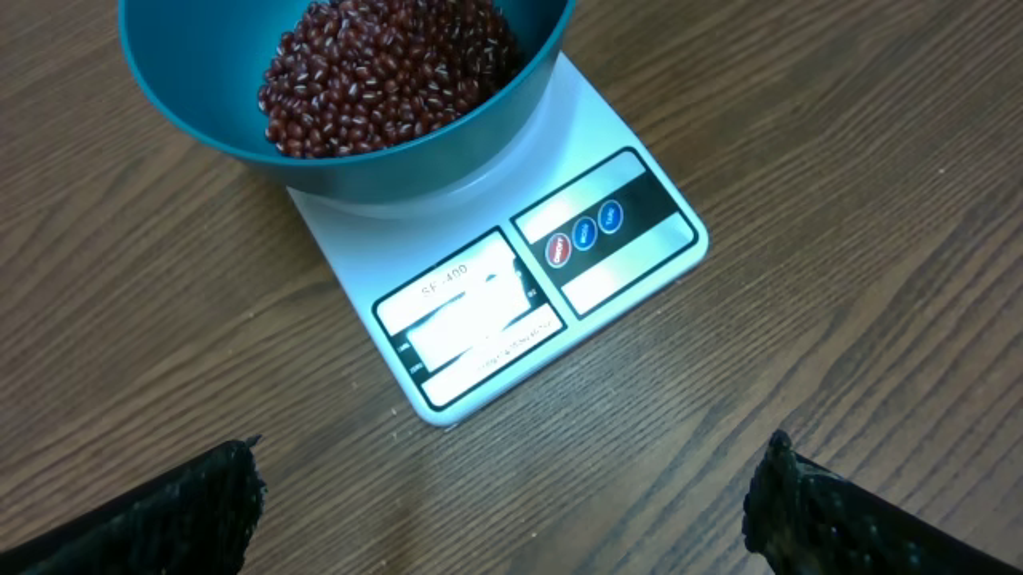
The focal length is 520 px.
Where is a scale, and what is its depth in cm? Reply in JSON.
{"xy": [491, 269], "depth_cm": 23.2}
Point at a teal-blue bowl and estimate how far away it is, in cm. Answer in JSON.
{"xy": [200, 42], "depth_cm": 21.2}
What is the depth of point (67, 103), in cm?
30.2
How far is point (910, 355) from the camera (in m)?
0.23
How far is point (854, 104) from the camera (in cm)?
26.8
